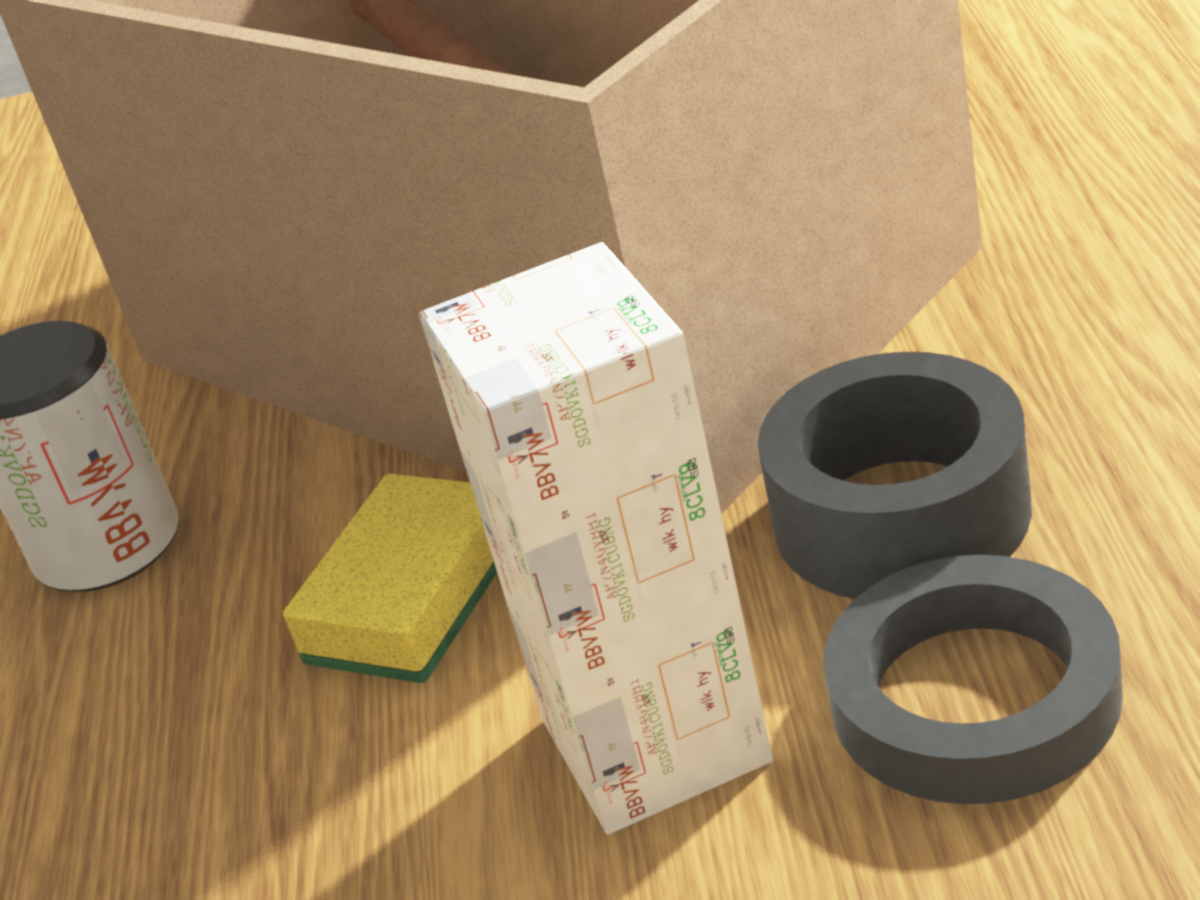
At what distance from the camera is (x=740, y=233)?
83.4cm

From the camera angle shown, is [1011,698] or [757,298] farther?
[757,298]

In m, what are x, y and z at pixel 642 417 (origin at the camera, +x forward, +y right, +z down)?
(0.645, 0.014, -0.011)

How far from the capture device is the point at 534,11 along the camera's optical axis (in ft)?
3.611

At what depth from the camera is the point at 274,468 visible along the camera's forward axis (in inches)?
38.44

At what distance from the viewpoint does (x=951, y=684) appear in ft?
2.509

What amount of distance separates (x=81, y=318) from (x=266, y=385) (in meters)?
0.183

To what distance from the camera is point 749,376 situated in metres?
0.867

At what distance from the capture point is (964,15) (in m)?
1.222

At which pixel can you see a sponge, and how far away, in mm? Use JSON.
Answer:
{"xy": [395, 582], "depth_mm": 834}

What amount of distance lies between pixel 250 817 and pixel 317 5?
0.515 metres

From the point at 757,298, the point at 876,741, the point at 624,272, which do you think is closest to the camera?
the point at 624,272

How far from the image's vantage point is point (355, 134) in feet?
2.750

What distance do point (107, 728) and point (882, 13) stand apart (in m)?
0.464

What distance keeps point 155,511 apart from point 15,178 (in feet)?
1.561

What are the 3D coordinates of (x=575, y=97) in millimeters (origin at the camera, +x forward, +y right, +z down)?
(740, -9, -133)

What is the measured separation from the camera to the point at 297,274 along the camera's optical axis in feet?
3.062

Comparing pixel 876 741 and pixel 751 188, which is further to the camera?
pixel 751 188
